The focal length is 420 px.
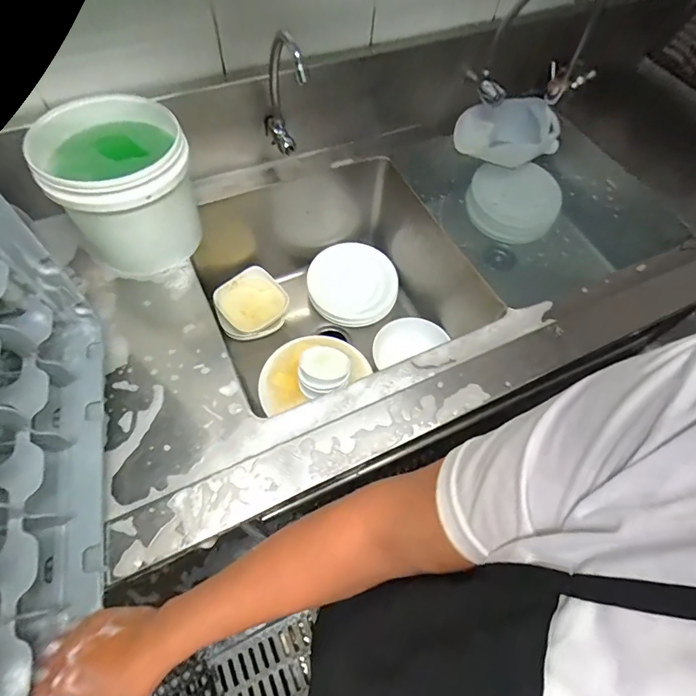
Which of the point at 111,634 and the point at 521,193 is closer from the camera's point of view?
the point at 111,634

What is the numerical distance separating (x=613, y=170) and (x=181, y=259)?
1070 millimetres

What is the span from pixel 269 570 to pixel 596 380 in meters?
0.316

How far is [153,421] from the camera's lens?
637 mm

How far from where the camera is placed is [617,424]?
211mm

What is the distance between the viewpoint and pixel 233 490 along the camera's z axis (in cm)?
56.8

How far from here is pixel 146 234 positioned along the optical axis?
680 mm

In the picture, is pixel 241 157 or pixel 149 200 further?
pixel 241 157

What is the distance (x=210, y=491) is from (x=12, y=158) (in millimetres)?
625

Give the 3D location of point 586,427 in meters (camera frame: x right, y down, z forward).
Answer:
(0.126, 0.042, 0.223)

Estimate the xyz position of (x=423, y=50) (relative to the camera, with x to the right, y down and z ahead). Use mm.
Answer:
(156, -612, 872)

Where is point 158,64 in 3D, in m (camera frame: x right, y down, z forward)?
(-0.372, -0.558, 0.834)

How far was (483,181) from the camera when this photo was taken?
106.5 centimetres

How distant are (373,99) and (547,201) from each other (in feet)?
1.676

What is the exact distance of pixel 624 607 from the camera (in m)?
0.176

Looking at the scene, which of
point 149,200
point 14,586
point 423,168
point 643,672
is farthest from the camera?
point 423,168

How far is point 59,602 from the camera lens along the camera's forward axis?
1.595ft

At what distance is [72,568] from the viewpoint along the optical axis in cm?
50.4

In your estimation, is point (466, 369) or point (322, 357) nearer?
point (466, 369)

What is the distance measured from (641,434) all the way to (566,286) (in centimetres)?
93.2

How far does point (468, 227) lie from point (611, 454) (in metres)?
0.959

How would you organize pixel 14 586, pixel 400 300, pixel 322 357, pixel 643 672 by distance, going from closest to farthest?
1. pixel 643 672
2. pixel 14 586
3. pixel 322 357
4. pixel 400 300

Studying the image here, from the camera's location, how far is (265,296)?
1.071m
